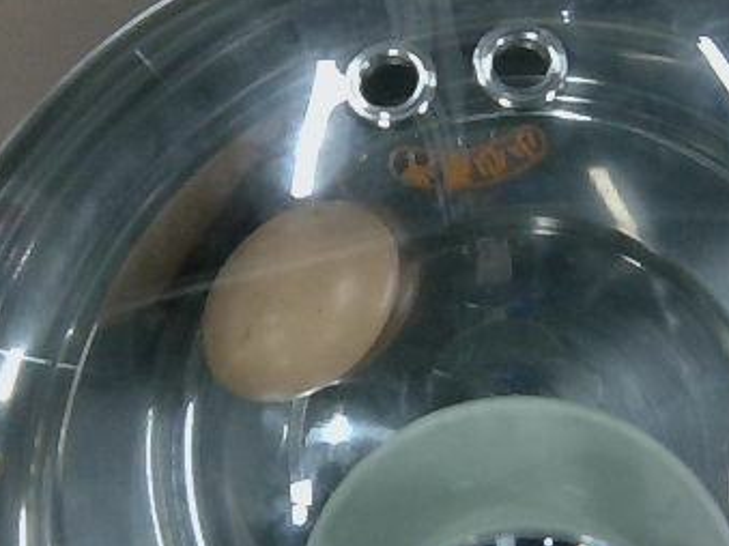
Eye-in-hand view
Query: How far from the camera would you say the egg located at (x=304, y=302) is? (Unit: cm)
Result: 25.8 centimetres
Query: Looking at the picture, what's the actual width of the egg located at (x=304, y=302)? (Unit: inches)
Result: 2.3 inches
